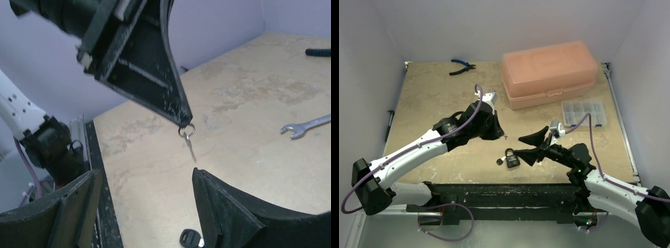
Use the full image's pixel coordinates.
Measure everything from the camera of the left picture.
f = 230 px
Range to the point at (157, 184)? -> 41.3 cm
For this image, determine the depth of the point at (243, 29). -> 83.5 cm
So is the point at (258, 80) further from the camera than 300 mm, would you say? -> yes
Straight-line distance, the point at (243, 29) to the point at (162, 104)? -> 77.5 cm
